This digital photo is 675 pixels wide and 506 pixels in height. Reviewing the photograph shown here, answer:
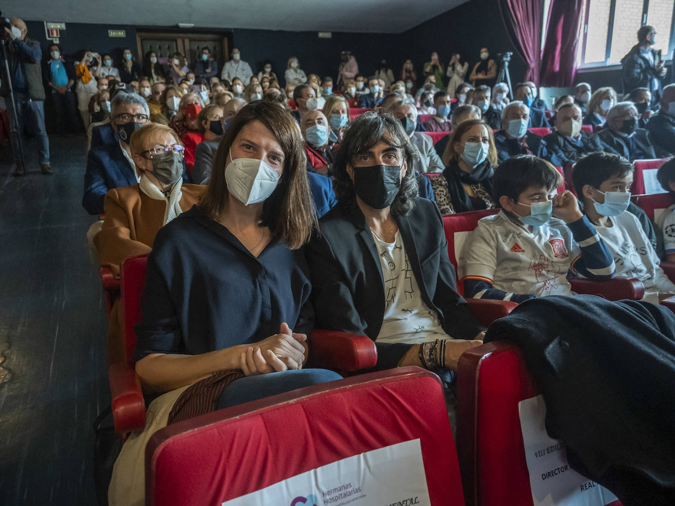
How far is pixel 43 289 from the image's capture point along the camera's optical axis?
10.6 feet

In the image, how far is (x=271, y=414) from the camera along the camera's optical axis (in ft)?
2.42

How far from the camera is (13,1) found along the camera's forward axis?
1031cm

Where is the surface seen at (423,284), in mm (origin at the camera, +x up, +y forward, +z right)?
(-100, 1557, 274)

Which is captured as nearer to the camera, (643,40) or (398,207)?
(398,207)

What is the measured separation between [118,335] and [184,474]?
1037 millimetres

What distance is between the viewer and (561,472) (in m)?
0.96

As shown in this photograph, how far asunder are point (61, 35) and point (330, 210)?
1423 centimetres

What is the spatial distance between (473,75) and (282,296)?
432 inches

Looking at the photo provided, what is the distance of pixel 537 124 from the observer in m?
6.17

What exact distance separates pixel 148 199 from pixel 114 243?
286mm

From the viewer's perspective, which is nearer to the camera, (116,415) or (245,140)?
(116,415)

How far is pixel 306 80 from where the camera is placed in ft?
40.1

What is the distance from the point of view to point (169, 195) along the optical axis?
2.03 metres

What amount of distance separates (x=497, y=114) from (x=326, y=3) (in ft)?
23.5

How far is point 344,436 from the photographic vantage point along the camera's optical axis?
77 cm

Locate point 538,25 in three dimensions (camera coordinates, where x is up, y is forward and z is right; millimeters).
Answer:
(4526, 9735, 3982)

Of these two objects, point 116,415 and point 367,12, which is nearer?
point 116,415

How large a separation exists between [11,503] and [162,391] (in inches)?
30.9

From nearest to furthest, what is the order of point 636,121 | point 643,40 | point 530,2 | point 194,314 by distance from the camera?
point 194,314 → point 636,121 → point 643,40 → point 530,2

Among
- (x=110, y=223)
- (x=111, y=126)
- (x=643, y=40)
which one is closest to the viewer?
(x=110, y=223)

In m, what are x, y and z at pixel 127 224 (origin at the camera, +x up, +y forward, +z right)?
(0.12, 1.99, -0.86)

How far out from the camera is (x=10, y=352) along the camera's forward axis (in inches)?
95.1
